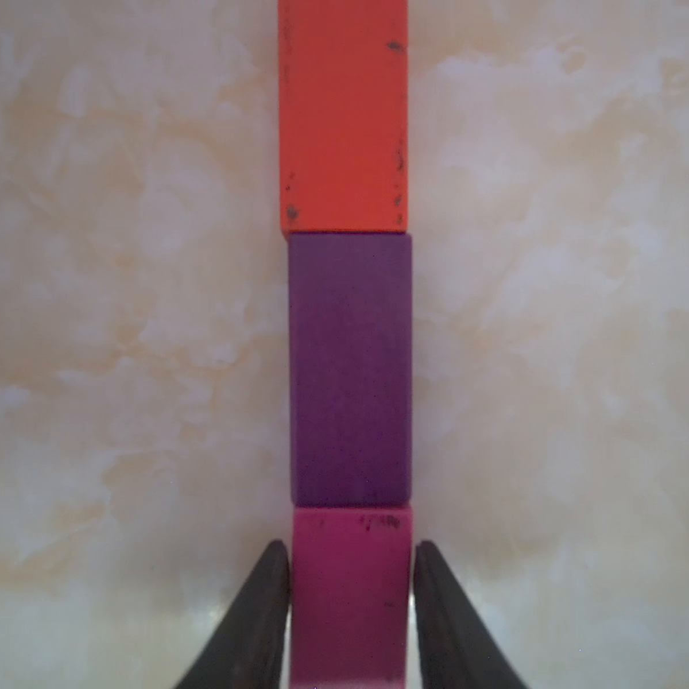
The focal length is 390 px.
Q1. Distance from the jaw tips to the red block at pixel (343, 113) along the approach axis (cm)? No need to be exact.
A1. Around 4 cm to go.

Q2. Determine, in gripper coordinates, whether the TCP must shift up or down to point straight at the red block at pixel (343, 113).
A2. The gripper should go up.

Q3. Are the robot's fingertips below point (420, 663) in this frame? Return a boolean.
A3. False.

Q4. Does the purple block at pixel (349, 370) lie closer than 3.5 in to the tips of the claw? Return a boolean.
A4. True

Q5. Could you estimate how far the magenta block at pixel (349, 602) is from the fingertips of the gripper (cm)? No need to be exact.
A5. My estimate: 1 cm.

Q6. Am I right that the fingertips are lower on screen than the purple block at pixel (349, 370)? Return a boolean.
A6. True.

